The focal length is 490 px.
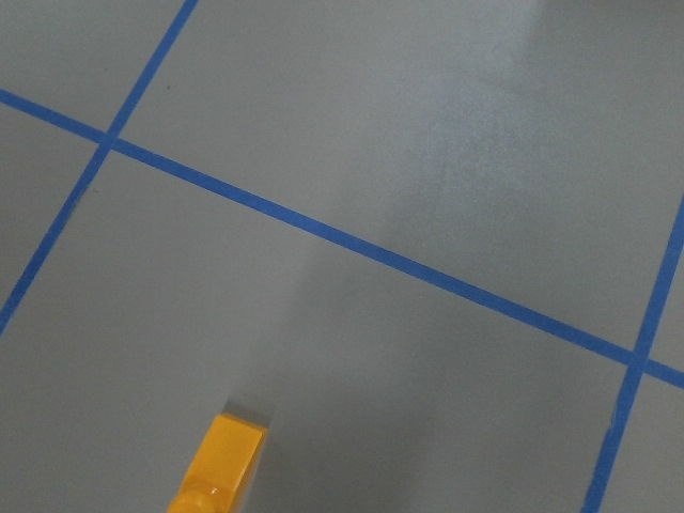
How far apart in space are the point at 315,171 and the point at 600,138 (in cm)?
20.5

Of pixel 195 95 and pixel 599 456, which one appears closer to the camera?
pixel 599 456

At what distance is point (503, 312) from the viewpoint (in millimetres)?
329

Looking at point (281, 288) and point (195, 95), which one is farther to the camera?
point (195, 95)

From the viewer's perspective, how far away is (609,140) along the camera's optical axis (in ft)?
1.157

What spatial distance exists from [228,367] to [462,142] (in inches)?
8.92

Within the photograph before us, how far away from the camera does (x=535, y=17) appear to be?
377 mm

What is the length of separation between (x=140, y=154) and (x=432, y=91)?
220mm

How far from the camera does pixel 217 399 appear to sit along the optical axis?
324 mm

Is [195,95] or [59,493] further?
[195,95]

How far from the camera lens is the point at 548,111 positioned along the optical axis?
0.359m

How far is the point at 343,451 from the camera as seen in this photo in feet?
1.029

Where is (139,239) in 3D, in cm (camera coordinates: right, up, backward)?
(-14.4, 1.1, -34.9)

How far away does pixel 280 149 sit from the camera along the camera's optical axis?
1.184 feet

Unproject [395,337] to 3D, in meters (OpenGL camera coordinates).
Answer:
(0.035, -0.055, -0.328)

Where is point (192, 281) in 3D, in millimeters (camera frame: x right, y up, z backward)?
(-104, -18, -341)

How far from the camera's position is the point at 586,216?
341 millimetres

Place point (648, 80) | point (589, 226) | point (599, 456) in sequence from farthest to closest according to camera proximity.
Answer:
point (648, 80) → point (589, 226) → point (599, 456)

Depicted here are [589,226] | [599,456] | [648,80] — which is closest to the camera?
[599,456]

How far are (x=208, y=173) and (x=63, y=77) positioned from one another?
0.144 meters

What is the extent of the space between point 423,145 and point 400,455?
21.2cm

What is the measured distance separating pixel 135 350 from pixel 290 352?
0.343ft

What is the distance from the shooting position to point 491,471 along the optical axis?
308 millimetres
